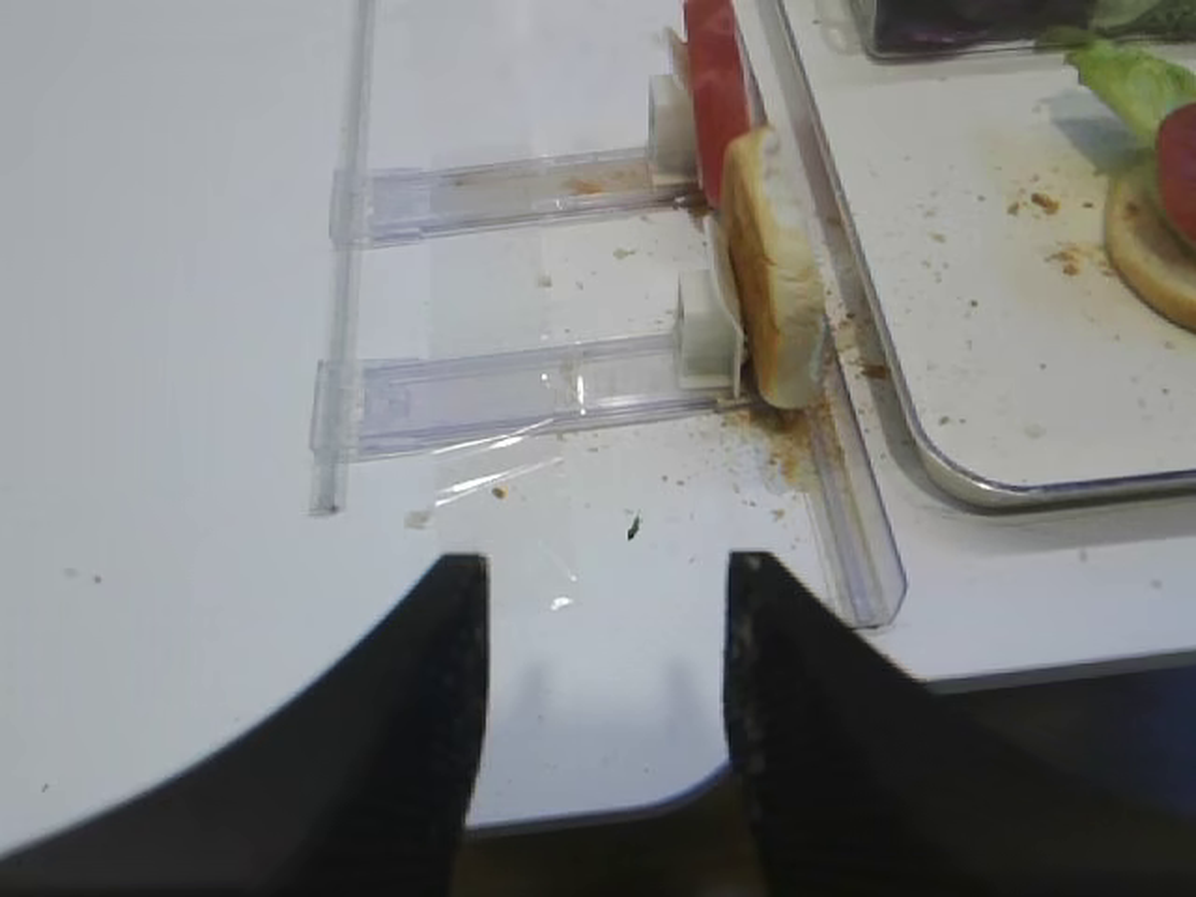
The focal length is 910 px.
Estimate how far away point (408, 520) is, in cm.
30.6
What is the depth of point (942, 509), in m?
0.298
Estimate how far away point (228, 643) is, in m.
0.286
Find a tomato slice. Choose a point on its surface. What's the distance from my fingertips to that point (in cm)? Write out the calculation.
Where the fingertips would meet: pixel (608, 616), depth ≈ 12.1 cm
Tomato slice: pixel (716, 75), depth ≈ 32.0 cm
Ahead = object depth − fingertip depth = 32.0 − 12.1 = 19.9 cm
Right of the fingertips ≈ 3.9 cm
Down from the fingertips ≈ -14.3 cm
Total distance = √(ahead² + right² + down²) = √(19.9² + 3.9² + (-14.3)²) = 24.8 cm
